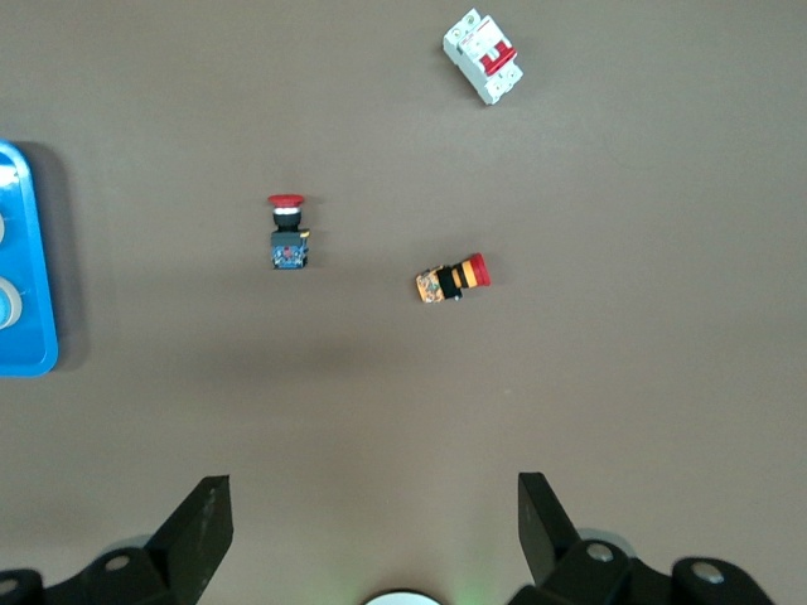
**How far do I shift left or right to line up with the white breaker at (477, 47)?
A. 7.8 cm to the right
B. 7.8 cm to the left**
A

**Looking through the gripper camera, what's the vertical distance between the gripper's aim line and the white breaker at (477, 47)?
A. 26.0 cm down
B. 26.0 cm up**
B

